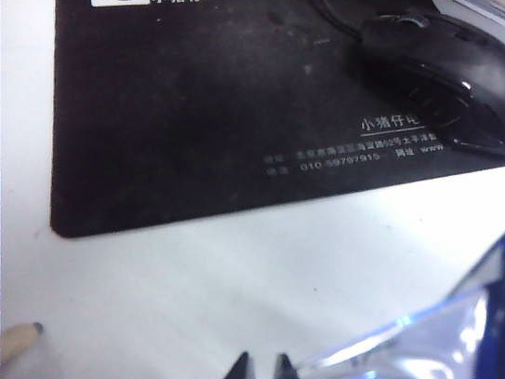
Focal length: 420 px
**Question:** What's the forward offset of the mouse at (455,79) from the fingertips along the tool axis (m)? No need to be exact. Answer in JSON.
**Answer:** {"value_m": 0.16}

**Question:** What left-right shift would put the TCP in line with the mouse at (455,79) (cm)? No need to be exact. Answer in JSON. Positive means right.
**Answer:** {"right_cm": 9}

